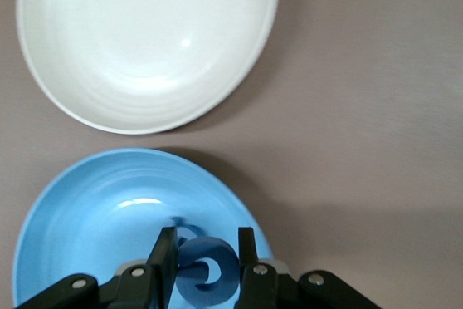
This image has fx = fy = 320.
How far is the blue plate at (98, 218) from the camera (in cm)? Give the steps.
Real span ≈ 16.6 cm
Opposite edges: (20, 236), (235, 195)
Apparent span = √((235 − 20)² + (236 − 195)²) = 219 px
Depth = focal length × real span / apparent span = 320 × 16.6 / 219 = 24.3 cm
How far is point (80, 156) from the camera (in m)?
0.265
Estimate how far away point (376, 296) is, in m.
0.215
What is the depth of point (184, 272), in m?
0.146
